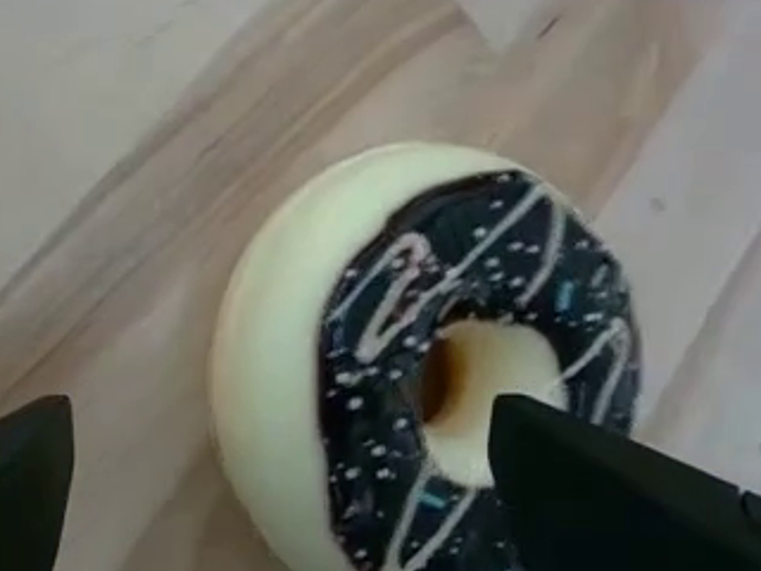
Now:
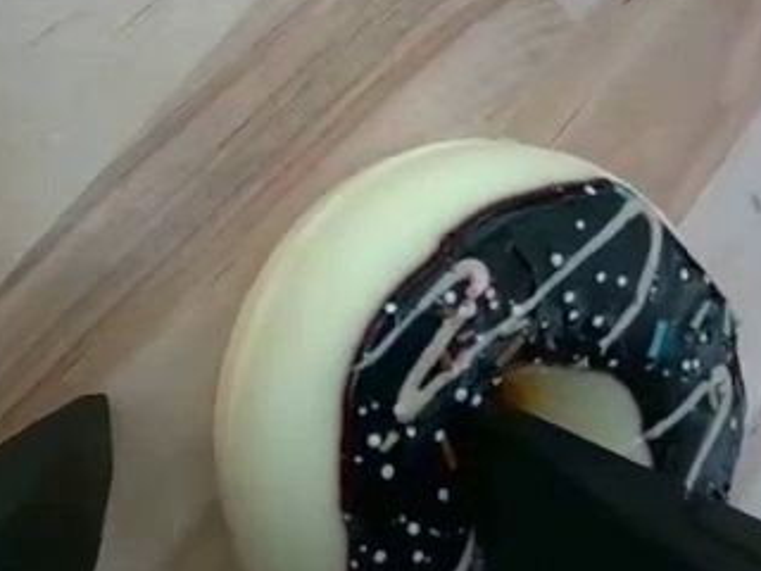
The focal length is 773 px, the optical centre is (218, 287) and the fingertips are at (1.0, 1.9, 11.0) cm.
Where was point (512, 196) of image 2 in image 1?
[444, 183]
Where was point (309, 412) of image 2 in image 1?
[290, 356]
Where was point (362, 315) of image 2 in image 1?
[329, 278]
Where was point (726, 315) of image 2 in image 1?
[620, 277]
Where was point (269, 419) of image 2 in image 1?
[257, 364]
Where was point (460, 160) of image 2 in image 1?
[403, 157]
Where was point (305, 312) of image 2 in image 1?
[283, 278]
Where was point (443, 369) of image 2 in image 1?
[395, 321]
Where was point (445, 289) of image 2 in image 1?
[393, 256]
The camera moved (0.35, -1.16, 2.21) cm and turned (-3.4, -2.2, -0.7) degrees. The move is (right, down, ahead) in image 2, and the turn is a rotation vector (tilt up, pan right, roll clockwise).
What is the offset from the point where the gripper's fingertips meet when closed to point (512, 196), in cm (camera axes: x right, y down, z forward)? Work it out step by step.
Same point in image 1: (444, 183)
Lens distortion: small
With the camera's turn undone = (444, 183) rotated by (3.4, 2.2, 0.7) degrees = (481, 137)
Shift in y = 137 − 196 = -59 px
Pixels from centre = 137 − 287 = -150 px
Depth = (focal length × move down − pixels from centre × move ahead) / shift = (773 × (-1.16) − (-150) × 2.21) / (-59) = (-896.68 − (-331.5)) / (-59) = -565.18 / (-59) = 9.6 cm
Right of the camera = (x − centre x) × depth / focal length = (512 − 218) × 9.6 / 773 = 3.7 cm
Down from the camera = (y − centre y) × depth / focal length = (196 − 287) × 9.6 / 773 = -1.1 cm
From the fingertips = (right, down, depth) − fingertips = (3.7, -1.1, 9.6) − (1.0, 1.9, 11.0) = (2.7, -3.0, -1.4) cm
If I closed now, would that point be between the fingertips? no
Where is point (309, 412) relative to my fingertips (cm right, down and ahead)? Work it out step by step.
Same point in image 1: (290, 356)
Lens distortion: small
With the camera's turn undone = (290, 356) rotated by (3.4, 2.2, 0.7) degrees = (319, 311)
Shift in y = 311 − 412 = -101 px
Pixels from centre = 311 − 287 = 24 px
Depth = (focal length × move down − pixels from centre × move ahead) / shift = (773 × (-1.16) − 24 × 2.21) / (-101) = (-896.68 − 53.04) / (-101) = -949.72 / (-101) = 9.4 cm
Right of the camera = (x − centre x) × depth / focal length = (309 − 218) × 9.4 / 773 = 1.1 cm
Down from the camera = (y − centre y) × depth / focal length = (412 − 287) × 9.4 / 773 = 1.5 cm
From the fingertips = (right, down, depth) − fingertips = (1.1, 1.5, 9.4) − (1.0, 1.9, 11.0) = (0.1, -0.4, -1.6) cm
If I closed now, would that point be between the fingertips? yes
